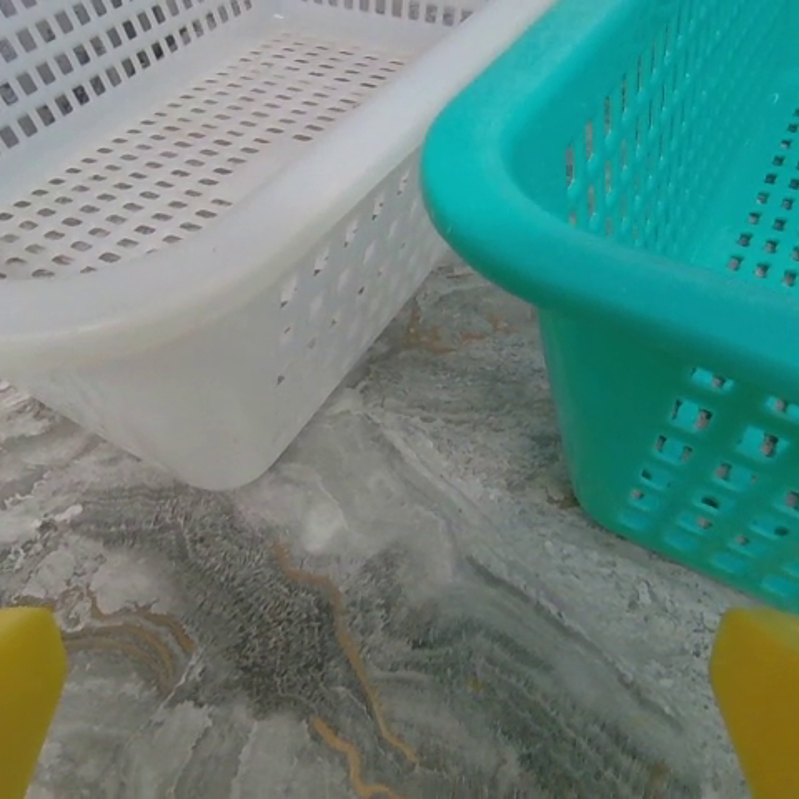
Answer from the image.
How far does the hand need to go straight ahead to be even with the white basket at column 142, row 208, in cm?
About 20.8 cm.
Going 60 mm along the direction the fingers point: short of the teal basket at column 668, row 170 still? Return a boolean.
true
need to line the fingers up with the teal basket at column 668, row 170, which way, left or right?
Right, no doubt.
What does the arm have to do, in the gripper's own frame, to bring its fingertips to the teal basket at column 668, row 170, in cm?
Shift 8.1 cm right, 5.1 cm up and 12.7 cm forward.
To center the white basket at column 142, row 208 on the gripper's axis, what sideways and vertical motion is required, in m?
Go 0.100 m left and 0.027 m up.
